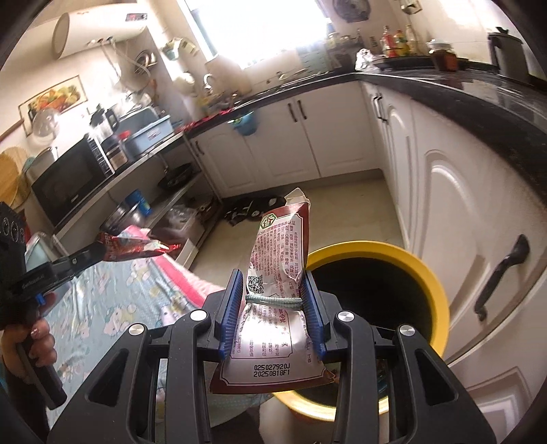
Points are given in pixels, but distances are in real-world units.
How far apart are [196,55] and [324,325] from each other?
2.236 meters

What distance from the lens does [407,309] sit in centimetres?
26.9

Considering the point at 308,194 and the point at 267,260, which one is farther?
the point at 308,194

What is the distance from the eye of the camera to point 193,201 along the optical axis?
1639 mm

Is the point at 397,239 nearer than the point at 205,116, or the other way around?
the point at 397,239

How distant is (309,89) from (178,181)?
3.525ft

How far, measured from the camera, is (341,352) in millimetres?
65

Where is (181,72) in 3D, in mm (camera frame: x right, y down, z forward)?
(-843, -1416, 1440)

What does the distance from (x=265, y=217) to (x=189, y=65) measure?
2.173 metres

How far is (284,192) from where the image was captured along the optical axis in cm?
157.4

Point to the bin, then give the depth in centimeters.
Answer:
(431,273), 22.4 centimeters

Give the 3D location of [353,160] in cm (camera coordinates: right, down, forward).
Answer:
(52.9, -41.4, 124.9)

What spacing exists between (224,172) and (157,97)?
1.020 m

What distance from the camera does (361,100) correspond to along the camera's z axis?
96.8 cm

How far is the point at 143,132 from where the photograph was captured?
3.691 feet

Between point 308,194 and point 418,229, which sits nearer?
point 418,229

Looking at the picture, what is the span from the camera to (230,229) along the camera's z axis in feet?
5.016

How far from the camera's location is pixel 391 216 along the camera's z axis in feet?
3.305
